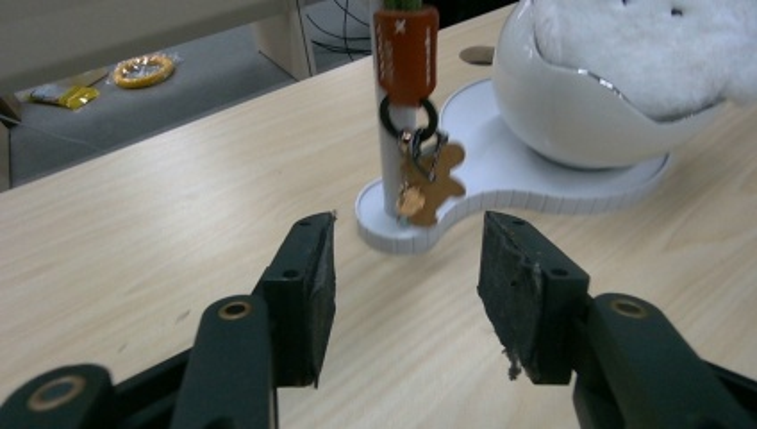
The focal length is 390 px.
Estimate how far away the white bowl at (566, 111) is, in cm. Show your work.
Physical size ~ 11.5 cm
Opposite edges: (495, 56), (668, 149)
Size in the image = sqrt((668 - 495)**2 + (149 - 56)**2) = 196 px
Distance = focal length * physical size / size in the image = 390 * 11.5 / 196 = 22.9 cm
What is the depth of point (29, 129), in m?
1.589
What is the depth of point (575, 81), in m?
0.204
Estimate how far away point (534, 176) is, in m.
0.262
